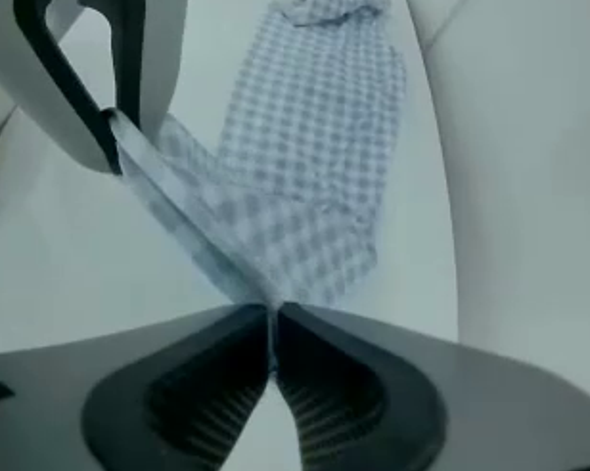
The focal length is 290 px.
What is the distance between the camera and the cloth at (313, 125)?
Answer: 34.5 cm.
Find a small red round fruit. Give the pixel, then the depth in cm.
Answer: Small red round fruit not found.
